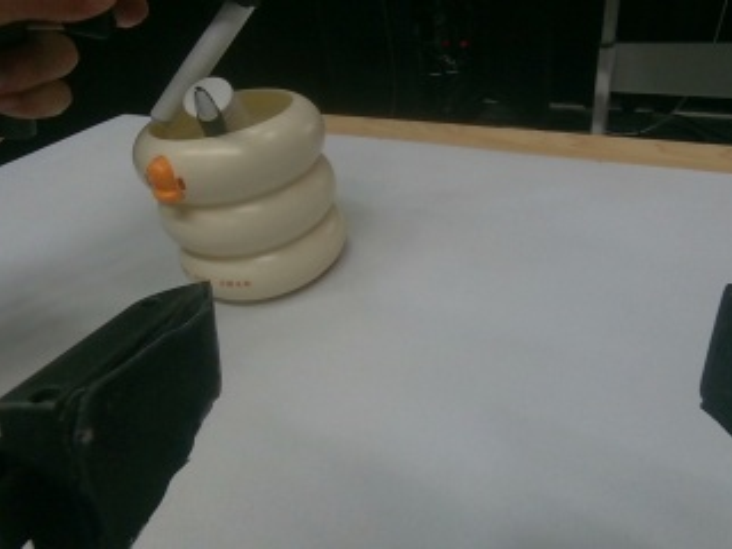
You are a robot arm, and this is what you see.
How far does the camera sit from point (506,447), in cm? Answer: Estimated at 19.6 cm.
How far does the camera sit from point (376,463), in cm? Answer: Estimated at 20.1 cm.
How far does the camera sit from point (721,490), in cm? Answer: Estimated at 16.6 cm.
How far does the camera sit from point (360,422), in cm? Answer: Estimated at 21.8 cm.
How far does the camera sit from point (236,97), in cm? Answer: Estimated at 25.5 cm.
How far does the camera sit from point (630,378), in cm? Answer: Estimated at 21.0 cm.
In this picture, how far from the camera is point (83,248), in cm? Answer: Approximately 39.0 cm.
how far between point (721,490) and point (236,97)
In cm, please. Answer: Around 26.8 cm.
